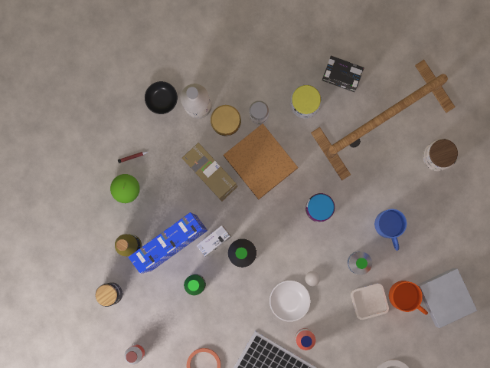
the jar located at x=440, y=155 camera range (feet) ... 11.5
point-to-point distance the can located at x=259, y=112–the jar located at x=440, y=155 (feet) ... 1.6
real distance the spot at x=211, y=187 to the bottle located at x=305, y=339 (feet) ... 1.6
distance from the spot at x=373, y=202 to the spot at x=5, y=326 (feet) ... 3.6
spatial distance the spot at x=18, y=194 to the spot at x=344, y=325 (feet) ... 3.2
